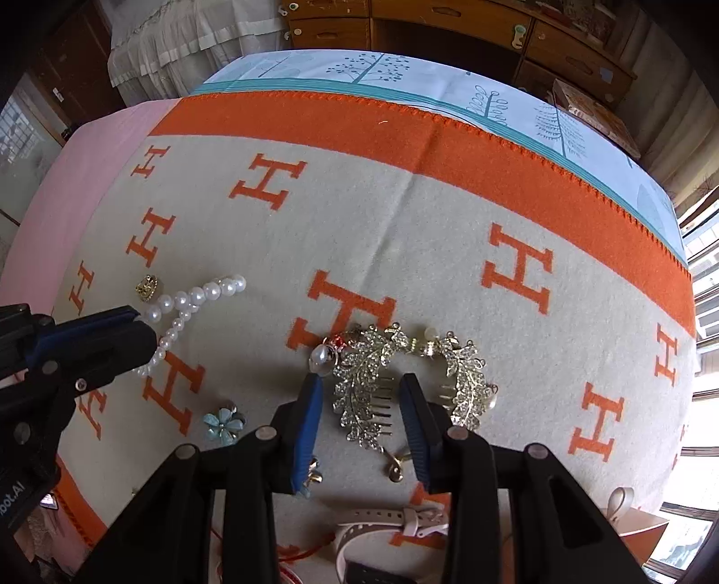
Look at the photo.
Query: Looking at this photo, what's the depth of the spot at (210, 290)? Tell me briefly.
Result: About 13.7 centimeters.
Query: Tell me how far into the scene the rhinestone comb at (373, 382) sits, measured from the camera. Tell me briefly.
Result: Somewhere near 12.7 centimeters.
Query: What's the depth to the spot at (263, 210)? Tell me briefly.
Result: Roughly 15.9 centimeters from the viewpoint.
